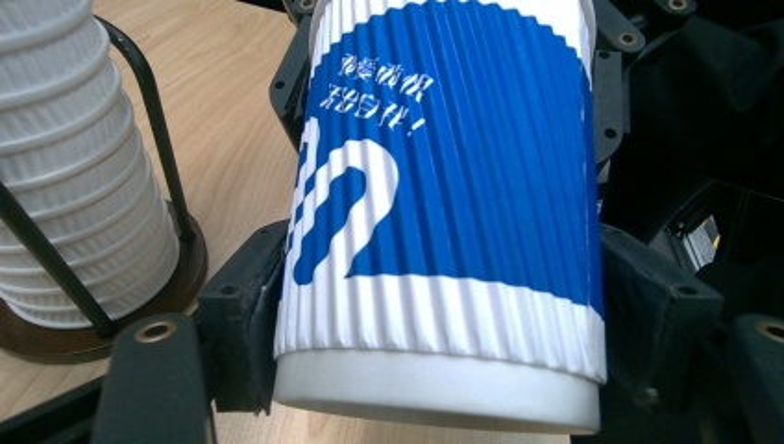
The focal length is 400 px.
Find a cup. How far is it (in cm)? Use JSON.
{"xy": [442, 322], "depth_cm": 5.4}
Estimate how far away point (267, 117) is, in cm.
34.8
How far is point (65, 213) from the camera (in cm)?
14.5
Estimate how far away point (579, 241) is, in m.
0.063
